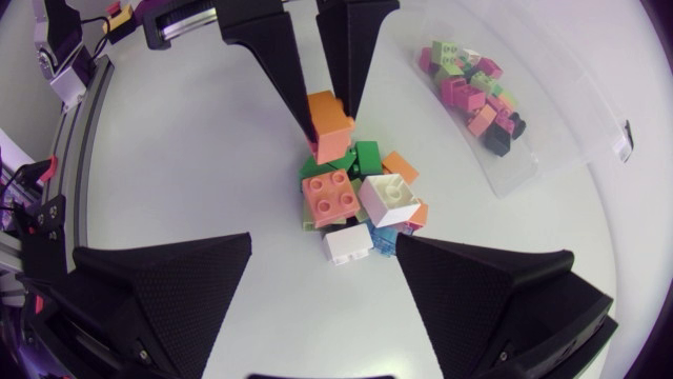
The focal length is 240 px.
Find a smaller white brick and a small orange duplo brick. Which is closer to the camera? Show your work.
Smaller white brick: at (347, 242), depth ≈ 16.9 cm
Small orange duplo brick: at (393, 163), depth ≈ 20.0 cm
Compare the depths: 16.9 < 20.0
Closer to the camera: smaller white brick
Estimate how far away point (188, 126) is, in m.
0.232
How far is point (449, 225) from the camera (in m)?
0.213
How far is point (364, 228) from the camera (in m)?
0.174
